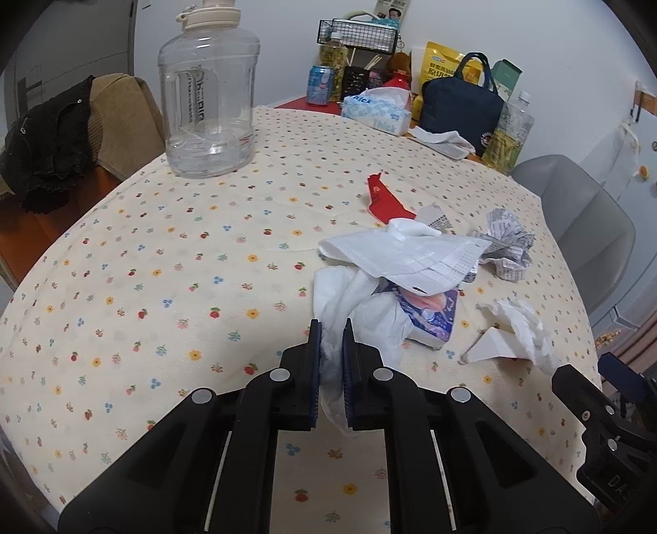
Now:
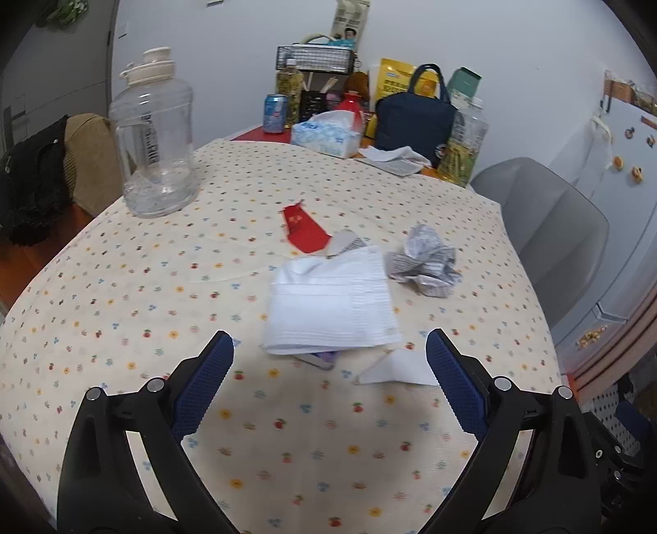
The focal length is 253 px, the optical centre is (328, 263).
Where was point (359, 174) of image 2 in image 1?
[416, 153]
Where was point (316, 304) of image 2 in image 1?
[435, 279]
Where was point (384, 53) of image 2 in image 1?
[427, 36]
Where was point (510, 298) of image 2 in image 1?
[560, 289]
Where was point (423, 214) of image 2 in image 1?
[482, 199]
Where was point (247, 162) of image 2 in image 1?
[300, 130]
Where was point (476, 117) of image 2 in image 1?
[523, 110]
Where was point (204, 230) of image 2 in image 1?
[270, 193]
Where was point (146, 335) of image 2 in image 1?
[213, 314]
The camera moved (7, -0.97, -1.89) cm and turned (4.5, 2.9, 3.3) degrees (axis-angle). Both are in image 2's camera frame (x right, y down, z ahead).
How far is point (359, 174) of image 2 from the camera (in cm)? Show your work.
Match in image 1: (416, 153)
Lens distortion: too large to triangulate
Depth: about 45.7 cm
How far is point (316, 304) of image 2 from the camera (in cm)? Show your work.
Match in image 1: (435, 279)
Lens distortion: too large to triangulate
Depth: about 17.3 cm
